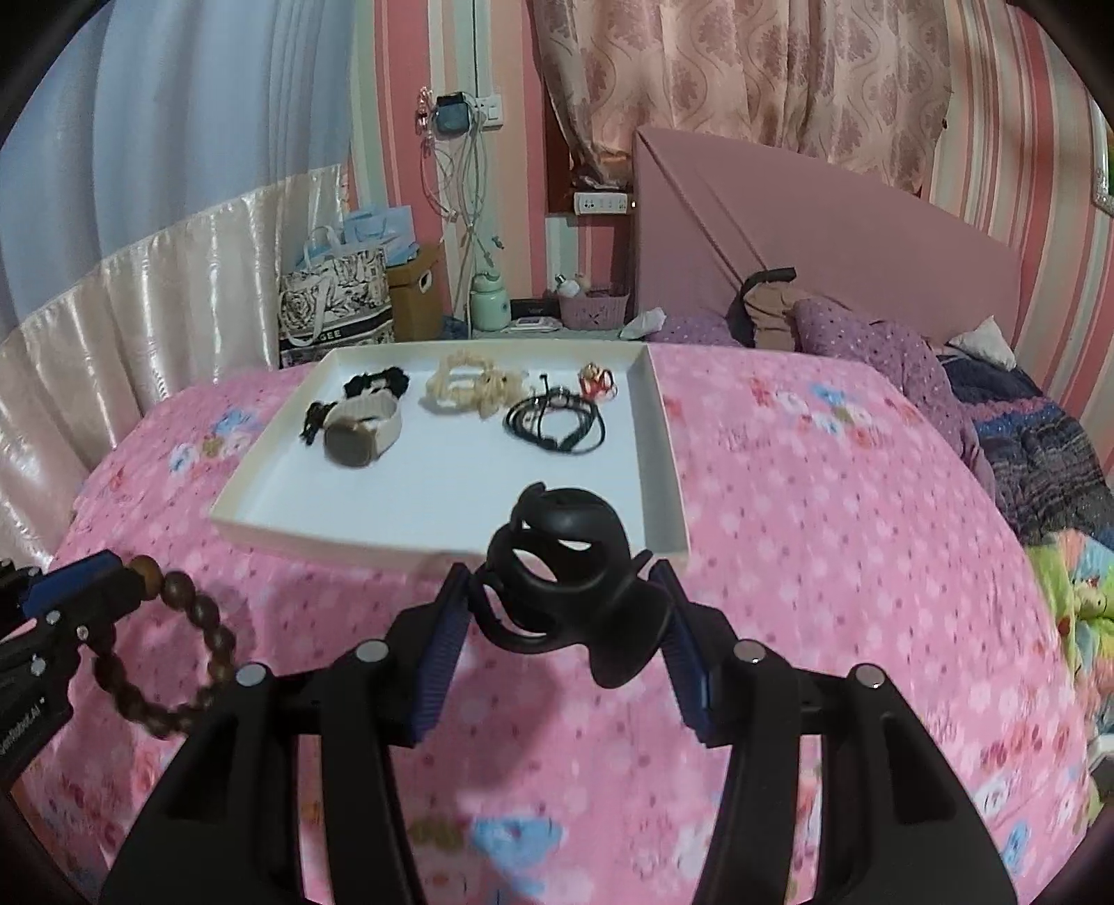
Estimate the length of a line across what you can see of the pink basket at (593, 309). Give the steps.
Real size ≈ 17.9 cm
Edges: (560, 310), (625, 310)
Apparent size = 625 - 560 = 65 px
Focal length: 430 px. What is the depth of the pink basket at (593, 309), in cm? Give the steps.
Distance from the camera = focal length * real size / apparent size = 430 * 17.9 / 65 = 118.4 cm
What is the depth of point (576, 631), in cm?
9.9
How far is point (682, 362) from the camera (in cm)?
41.6
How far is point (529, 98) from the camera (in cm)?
81.5
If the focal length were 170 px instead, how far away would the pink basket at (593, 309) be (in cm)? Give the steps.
Distance from the camera = focal length * real size / apparent size = 170 * 17.9 / 65 = 46.8 cm
